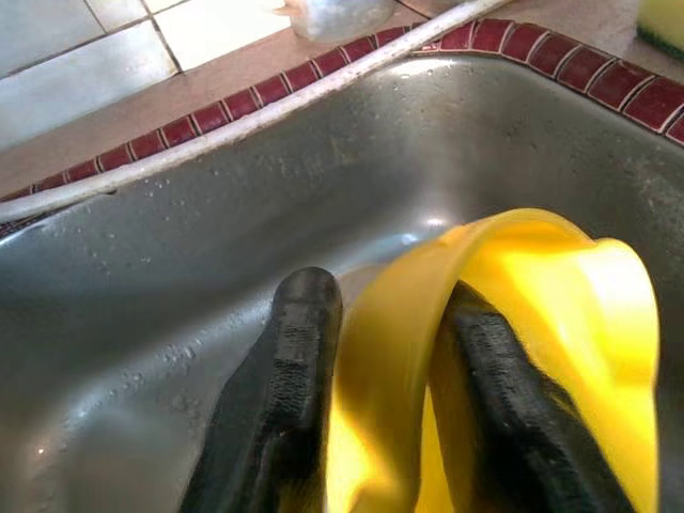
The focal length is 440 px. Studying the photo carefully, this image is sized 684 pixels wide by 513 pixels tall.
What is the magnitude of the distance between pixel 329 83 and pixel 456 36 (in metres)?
0.076

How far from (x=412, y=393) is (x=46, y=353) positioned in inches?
11.72

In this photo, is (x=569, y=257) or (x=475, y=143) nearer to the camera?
(x=569, y=257)

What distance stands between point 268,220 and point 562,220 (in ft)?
0.656

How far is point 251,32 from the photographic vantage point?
0.289m

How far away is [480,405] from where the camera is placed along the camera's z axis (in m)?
0.062

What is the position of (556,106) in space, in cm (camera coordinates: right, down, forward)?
(10.2, -7.2, 20.8)

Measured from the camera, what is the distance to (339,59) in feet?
0.823

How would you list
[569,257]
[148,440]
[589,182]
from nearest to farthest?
[569,257]
[589,182]
[148,440]

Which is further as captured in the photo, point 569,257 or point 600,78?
point 600,78

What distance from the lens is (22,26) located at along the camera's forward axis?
0.247 meters

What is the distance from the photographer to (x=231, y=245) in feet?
0.956

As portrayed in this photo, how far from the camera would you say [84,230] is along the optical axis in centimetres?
24.6

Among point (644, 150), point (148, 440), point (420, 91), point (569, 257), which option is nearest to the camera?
point (569, 257)

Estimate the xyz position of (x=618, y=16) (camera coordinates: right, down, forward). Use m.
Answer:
(0.132, -0.115, 0.206)

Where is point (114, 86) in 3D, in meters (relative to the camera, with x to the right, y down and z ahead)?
(-0.155, -0.112, 0.283)

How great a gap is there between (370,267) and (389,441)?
26.1 centimetres

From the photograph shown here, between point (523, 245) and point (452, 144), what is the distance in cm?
15.9

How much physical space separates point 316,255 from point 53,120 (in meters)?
0.199

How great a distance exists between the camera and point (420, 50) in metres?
0.243

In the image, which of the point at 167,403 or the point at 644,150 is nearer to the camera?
the point at 644,150

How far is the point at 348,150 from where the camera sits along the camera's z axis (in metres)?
0.275

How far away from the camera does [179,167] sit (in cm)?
24.1
